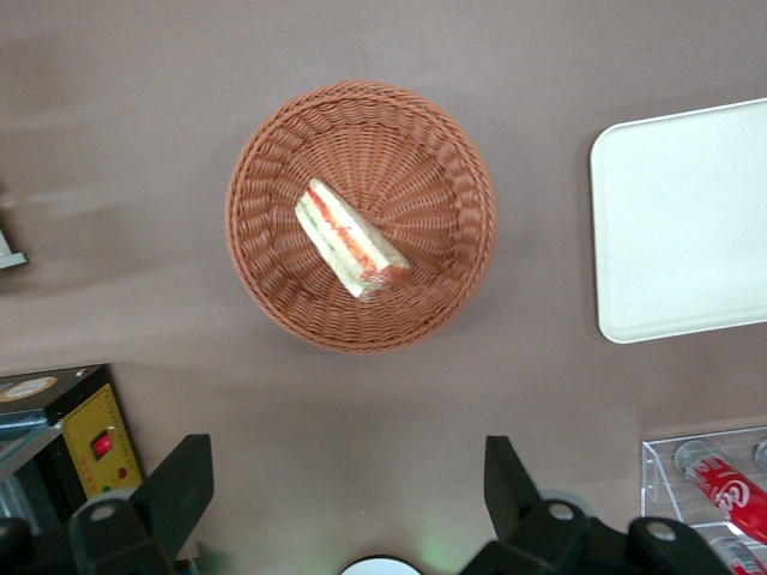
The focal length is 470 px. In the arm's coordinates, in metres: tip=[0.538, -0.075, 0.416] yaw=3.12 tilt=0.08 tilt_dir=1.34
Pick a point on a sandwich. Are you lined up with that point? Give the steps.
Sandwich: pixel (350, 241)
Going straight down, the gripper lands at: (377, 273)
Error right in the picture: about -0.028 m
Error up in the picture: about 0.028 m
Picture right, in the arm's axes = (cos(yaw), sin(yaw)) = (cos(3.12), sin(3.12)) = (-1.000, 0.022)
Picture up, in the arm's axes = (-sin(yaw), cos(yaw)) = (-0.022, -1.000)
Move = error right * picture right + error up * picture up = -0.028 * (-1.000, 0.022) + 0.028 * (-0.022, -1.000) = (0.027, -0.029) m
New position = tip + move = (0.538, -0.075) + (0.027, -0.029) = (0.565, -0.104) m
Length of the move = sqrt(0.027^2 + (-0.029)^2) = 0.040 m
Lined up (within 0.02 m)? 0.040 >= 0.02, so no
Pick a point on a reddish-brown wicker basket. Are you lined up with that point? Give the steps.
Reddish-brown wicker basket: pixel (276, 156)
Going straight down, the gripper lands at: (377, 273)
Error right in the picture: about -0.112 m
Error up in the picture: about 0.114 m
Picture right, in the arm's axes = (cos(yaw), sin(yaw)) = (cos(3.12), sin(3.12)) = (-1.000, 0.022)
Picture up, in the arm's axes = (-sin(yaw), cos(yaw)) = (-0.022, -1.000)
Move = error right * picture right + error up * picture up = -0.112 * (-1.000, 0.022) + 0.114 * (-0.022, -1.000) = (0.109, -0.116) m
New position = tip + move = (0.538, -0.075) + (0.109, -0.116) = (0.647, -0.191) m
Length of the move = sqrt(0.109^2 + (-0.116)^2) = 0.159 m
Lined up (within 0.02 m)? 0.159 >= 0.02, so no
